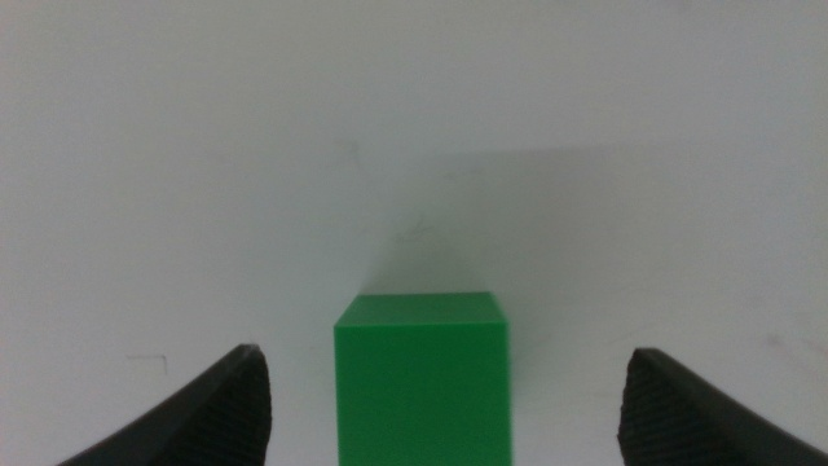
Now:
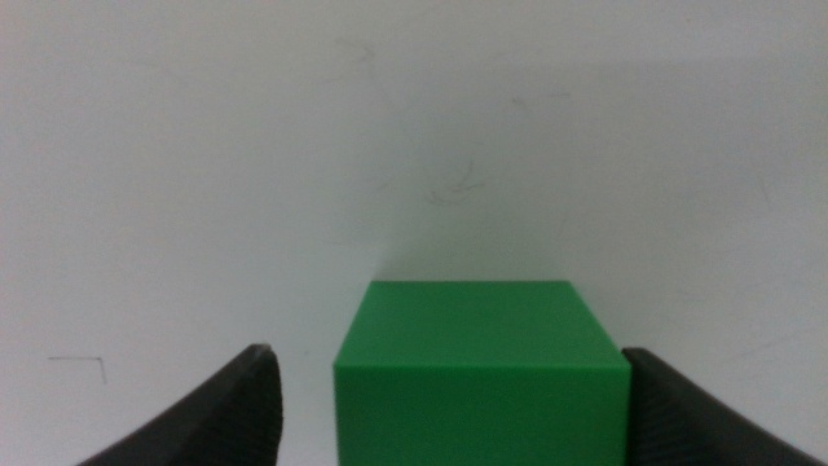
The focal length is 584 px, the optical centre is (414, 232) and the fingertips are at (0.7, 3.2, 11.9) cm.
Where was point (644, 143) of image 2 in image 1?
[533, 200]
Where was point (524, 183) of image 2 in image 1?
[457, 227]
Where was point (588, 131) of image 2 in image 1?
[496, 193]
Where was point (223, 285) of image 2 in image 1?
[253, 300]
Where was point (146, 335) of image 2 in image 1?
[198, 338]
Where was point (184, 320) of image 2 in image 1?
[225, 326]
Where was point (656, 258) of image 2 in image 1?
[548, 274]
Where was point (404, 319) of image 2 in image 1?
[378, 310]
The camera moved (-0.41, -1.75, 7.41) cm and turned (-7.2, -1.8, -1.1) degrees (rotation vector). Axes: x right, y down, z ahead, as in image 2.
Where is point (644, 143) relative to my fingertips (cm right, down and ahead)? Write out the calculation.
Match in image 1: (533, 200)
Lens distortion: small
Without the rotation = (533, 200) rotated by (7.2, 1.8, 1.1) degrees = (555, 128)
Shift in x = 555 - 644 = -89 px
Pixels from centre = 555 - 414 = 141 px
Depth = (focal length × move right - pixels from centre × move ahead) / shift = (584 × (-0.41) - 141 × 7.41) / (-89) = (-239.44 - 1044.81) / (-89) = -1284.25 / (-89) = 14.4 cm
Right of the camera = (x - centre x) × depth / focal length = (644 - 414) × 14.4 / 584 = 5.7 cm
Down from the camera = (y - centre y) × depth / focal length = (143 - 232) × 14.4 / 584 = -2.2 cm
From the fingertips = (right, down, depth) - fingertips = (5.7, -2.2, 14.4) - (0.7, 3.2, 11.9) = (5.0, -5.4, 2.5) cm
Between the fingers? no
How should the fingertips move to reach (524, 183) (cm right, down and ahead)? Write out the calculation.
Match in image 1: (457, 227)
Lens distortion: small
Without the rotation = (457, 227) rotated by (7.2, 1.8, 1.1) degrees = (477, 154)
Shift in x = 477 - 524 = -47 px
Pixels from centre = 477 - 414 = 63 px
Depth = (focal length × move right - pixels from centre × move ahead) / shift = (584 × (-0.41) - 63 × 7.41) / (-47) = (-239.44 - 466.83) / (-47) = -706.27 / (-47) = 15.0 cm
Right of the camera = (x - centre x) × depth / focal length = (524 - 414) × 15.0 / 584 = 2.8 cm
Down from the camera = (y - centre y) × depth / focal length = (183 - 232) × 15.0 / 584 = -1.3 cm
From the fingertips = (right, down, depth) - fingertips = (2.8, -1.3, 15.0) - (0.7, 3.2, 11.9) = (2.1, -4.5, 3.1) cm
Between the fingers? no
